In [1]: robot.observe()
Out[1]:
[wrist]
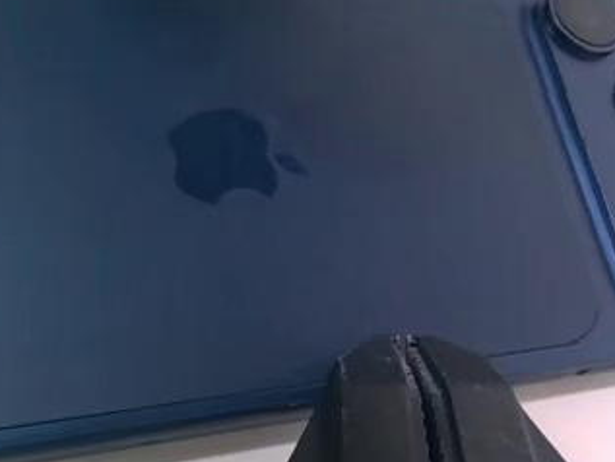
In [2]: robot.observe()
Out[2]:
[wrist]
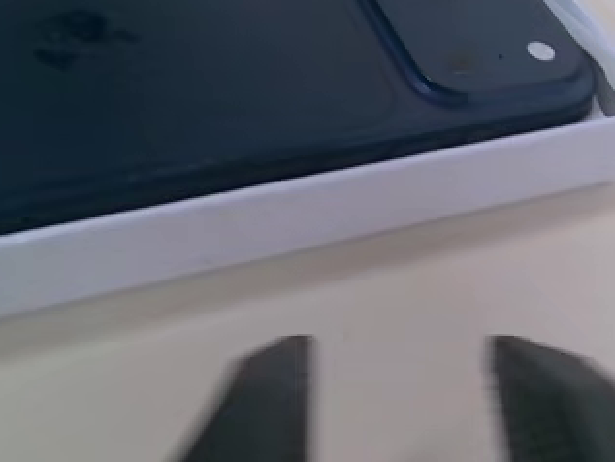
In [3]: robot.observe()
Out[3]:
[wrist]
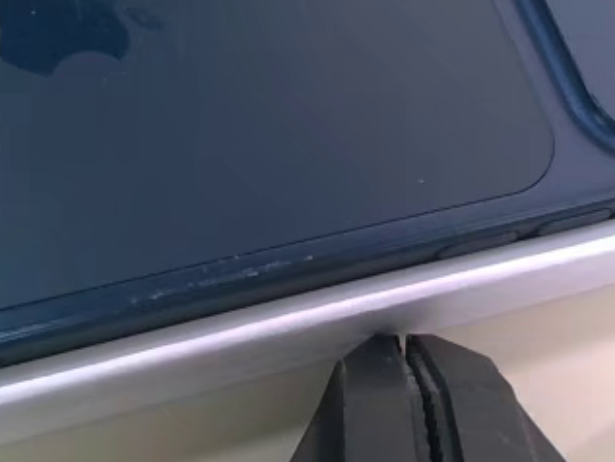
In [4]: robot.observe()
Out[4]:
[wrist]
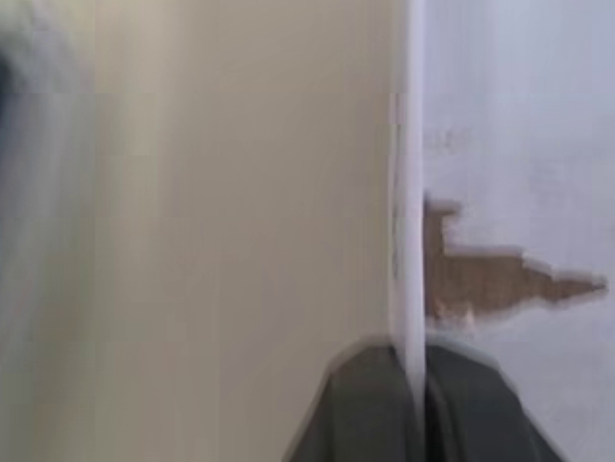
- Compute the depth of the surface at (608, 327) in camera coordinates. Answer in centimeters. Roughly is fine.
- 12 centimetres
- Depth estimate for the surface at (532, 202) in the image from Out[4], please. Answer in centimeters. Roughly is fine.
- 13 centimetres
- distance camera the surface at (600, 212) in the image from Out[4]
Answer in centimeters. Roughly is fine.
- 13 centimetres
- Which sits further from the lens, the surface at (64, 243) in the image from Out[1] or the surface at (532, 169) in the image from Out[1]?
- the surface at (532, 169) in the image from Out[1]
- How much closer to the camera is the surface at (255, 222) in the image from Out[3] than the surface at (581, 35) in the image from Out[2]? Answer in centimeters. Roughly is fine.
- 10 centimetres
